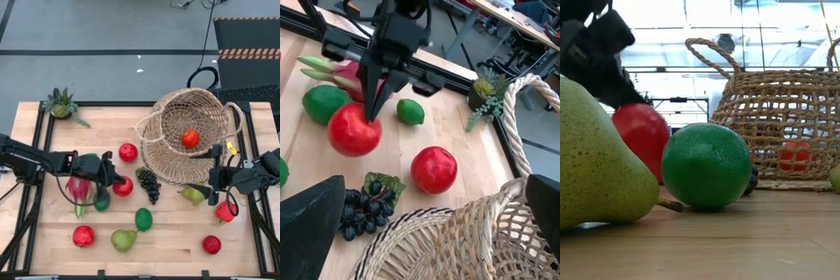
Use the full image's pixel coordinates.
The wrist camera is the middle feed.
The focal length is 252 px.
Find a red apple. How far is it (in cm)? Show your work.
Position in the image: (352, 130)
Edge pixels: (335, 112), (373, 150)
Size in pixels = √((373 − 335)² + (150 − 112)²) = 54 px
Physical size ≈ 7.6 cm
Depth = focal length × physical size / size in pixels = 252 × 7.6 / 54 = 35.5 cm
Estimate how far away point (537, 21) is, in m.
2.877
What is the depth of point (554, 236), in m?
0.089
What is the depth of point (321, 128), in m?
0.445
